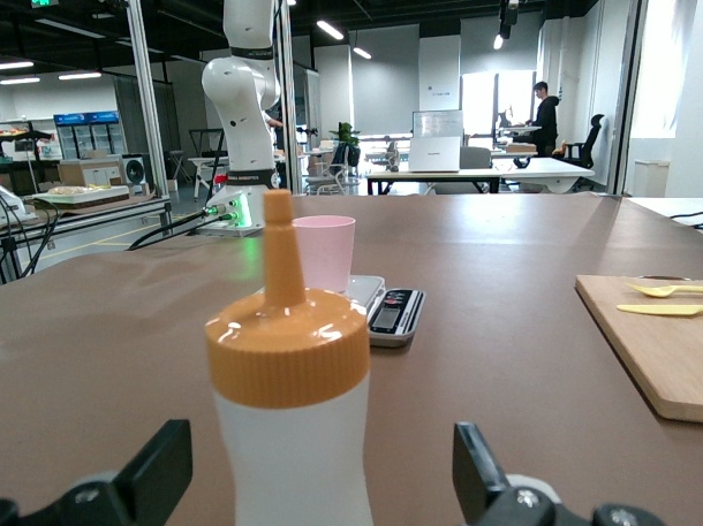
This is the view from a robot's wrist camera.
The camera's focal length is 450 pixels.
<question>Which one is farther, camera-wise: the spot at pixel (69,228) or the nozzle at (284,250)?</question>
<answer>the spot at pixel (69,228)</answer>
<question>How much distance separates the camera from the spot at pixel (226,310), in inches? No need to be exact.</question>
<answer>6 in</answer>
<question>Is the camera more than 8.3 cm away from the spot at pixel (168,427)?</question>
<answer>yes</answer>
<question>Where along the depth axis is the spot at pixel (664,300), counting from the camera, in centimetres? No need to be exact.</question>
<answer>52 cm</answer>
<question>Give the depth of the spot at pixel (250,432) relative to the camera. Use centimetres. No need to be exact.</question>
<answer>13 cm</answer>
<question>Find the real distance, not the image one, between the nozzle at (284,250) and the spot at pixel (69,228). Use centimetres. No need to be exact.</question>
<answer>170 cm</answer>
